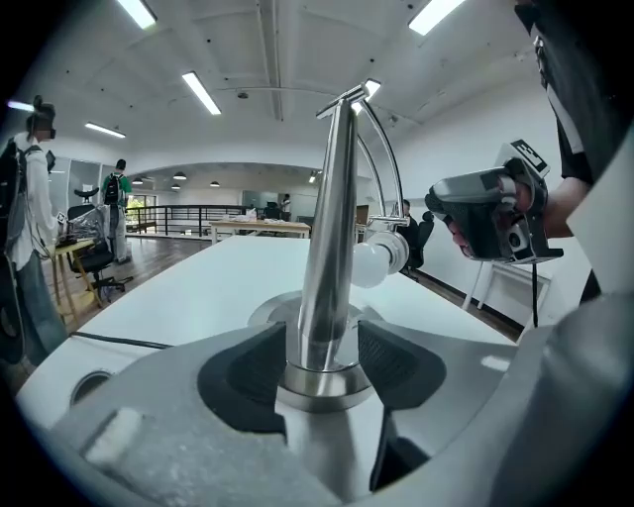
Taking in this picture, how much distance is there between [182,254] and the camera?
2.394 meters

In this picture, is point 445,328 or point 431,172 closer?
point 445,328

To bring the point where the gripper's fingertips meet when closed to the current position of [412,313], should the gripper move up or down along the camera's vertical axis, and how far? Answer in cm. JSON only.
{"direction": "down", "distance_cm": 6.7}

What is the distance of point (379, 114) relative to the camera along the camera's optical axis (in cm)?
245.3

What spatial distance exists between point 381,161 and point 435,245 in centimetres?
273.9

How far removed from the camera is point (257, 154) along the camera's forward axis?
332.2cm

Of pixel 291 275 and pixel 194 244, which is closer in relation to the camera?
pixel 291 275

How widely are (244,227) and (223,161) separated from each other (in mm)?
3074

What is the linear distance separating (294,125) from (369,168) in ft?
7.649

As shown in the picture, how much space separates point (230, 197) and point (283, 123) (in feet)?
10.307

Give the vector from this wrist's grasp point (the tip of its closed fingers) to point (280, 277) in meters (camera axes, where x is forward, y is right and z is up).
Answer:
(0.239, -0.100, -0.017)

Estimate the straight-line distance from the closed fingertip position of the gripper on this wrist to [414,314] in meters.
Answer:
0.219

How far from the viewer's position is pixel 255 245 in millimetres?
623

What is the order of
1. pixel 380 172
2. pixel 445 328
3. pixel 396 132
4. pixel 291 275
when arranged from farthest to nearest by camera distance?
1. pixel 380 172
2. pixel 396 132
3. pixel 291 275
4. pixel 445 328

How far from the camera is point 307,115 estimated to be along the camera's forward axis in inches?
115.58

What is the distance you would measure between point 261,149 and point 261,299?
4279mm

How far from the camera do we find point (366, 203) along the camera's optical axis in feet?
14.880

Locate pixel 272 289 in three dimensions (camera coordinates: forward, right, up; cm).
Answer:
(29.3, -9.4, -8.4)

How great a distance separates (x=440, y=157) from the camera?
1873mm

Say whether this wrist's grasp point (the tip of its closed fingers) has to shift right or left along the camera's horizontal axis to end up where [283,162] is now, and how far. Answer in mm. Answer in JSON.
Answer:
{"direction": "left", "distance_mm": 912}

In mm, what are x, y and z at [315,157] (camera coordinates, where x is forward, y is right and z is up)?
(3551, -93, 2373)

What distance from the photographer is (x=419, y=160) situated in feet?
7.691

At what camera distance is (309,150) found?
3.479 m

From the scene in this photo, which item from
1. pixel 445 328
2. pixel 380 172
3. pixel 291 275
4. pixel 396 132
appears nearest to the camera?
pixel 445 328

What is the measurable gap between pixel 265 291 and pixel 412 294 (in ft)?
1.055

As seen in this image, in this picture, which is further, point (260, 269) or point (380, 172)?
point (380, 172)

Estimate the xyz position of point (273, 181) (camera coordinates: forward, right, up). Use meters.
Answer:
(5.040, -1.639, 2.437)
